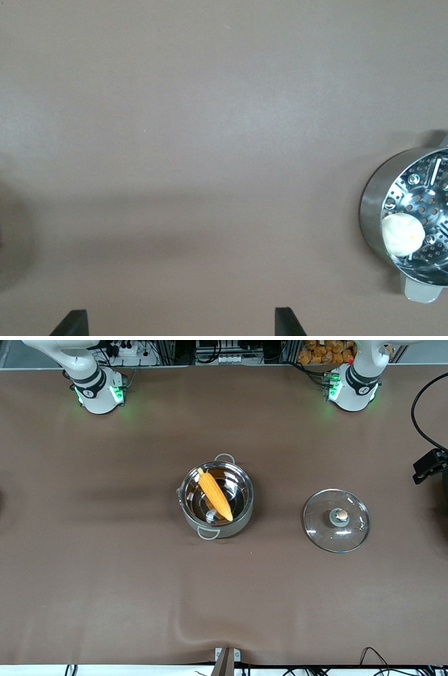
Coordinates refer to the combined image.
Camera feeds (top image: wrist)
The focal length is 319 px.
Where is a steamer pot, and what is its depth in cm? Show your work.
Position in the image: (426, 213)
Edge pixels: (411, 148), (411, 300)
Size in the image = 300 − 148 = 152 px
Actual size ≈ 27.2 cm
Depth = focal length × actual size ÷ size in the image = 319 × 27.2 ÷ 152 = 57.1 cm
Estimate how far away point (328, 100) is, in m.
0.569
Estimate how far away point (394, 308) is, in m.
0.618
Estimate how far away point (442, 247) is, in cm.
59.0
